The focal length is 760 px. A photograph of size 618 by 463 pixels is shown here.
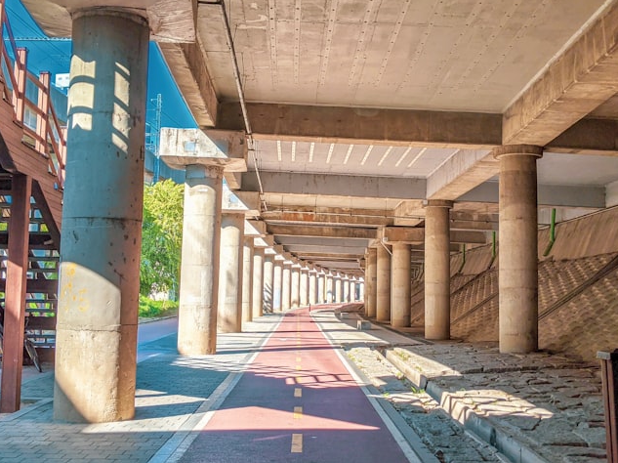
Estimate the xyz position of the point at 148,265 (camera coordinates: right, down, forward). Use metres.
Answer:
(-10.75, 2.25, 50.89)

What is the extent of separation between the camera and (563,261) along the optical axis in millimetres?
34750

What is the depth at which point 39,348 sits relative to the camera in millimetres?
17274

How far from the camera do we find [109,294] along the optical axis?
34.1 feet

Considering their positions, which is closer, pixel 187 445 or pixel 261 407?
pixel 187 445

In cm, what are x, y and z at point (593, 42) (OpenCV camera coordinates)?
(507, -337, 1347)

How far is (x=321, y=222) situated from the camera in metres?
44.7

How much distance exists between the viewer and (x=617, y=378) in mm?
4231

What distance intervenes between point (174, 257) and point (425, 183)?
24.8m

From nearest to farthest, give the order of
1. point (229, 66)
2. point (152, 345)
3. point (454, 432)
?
point (454, 432)
point (229, 66)
point (152, 345)

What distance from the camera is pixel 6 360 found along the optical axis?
11442mm

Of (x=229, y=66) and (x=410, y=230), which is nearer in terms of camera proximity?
(x=229, y=66)

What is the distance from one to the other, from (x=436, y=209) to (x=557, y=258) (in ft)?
26.7

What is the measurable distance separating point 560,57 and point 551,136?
399 centimetres

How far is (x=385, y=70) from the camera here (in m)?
17.0

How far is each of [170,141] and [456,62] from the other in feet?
30.8

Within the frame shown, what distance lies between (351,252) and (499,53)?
55.8 m

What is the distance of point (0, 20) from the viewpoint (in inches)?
440

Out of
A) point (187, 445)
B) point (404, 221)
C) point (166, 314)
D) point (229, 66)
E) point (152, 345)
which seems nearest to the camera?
point (187, 445)

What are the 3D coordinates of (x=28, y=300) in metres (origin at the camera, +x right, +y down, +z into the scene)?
(-5.85, 1.43, 15.84)

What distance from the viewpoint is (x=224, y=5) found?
12.4m

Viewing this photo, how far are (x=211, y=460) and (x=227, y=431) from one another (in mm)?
1815

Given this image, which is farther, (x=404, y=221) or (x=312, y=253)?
(x=312, y=253)
